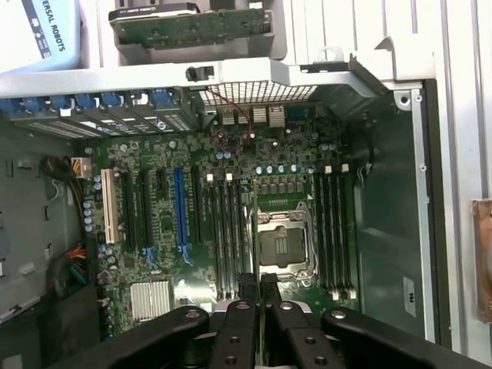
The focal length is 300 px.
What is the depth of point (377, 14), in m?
0.392
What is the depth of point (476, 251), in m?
0.393
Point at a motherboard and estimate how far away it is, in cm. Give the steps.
Position in the image: (192, 211)
Edge pixels: (88, 232), (353, 203)
Apparent size = √((353 − 88)² + (232 − 203)²) = 267 px
Real size ≈ 32.1 cm
Distance from the camera = focal length × real size ÷ apparent size = 300 × 32.1 ÷ 267 = 36.1 cm
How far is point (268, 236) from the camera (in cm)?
36.3
